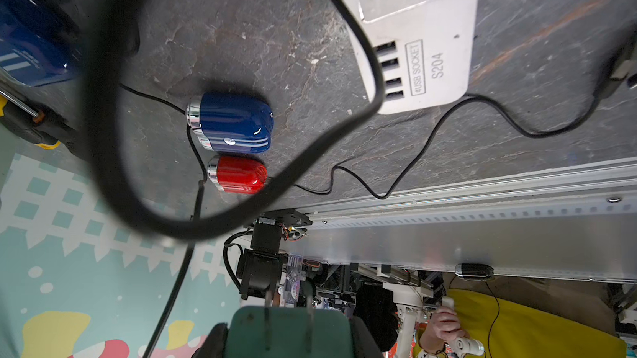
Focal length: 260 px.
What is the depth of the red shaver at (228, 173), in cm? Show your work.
True size ≈ 7.3 cm
Edges: (207, 172), (267, 176)
Size in pixels = sqrt((267 - 207)^2 + (176 - 172)^2) = 60 px
Depth = focal length * true size / size in pixels = 260 * 7.3 / 60 = 31.6 cm
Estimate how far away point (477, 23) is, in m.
0.135
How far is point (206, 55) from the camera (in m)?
0.187
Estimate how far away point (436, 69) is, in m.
0.129
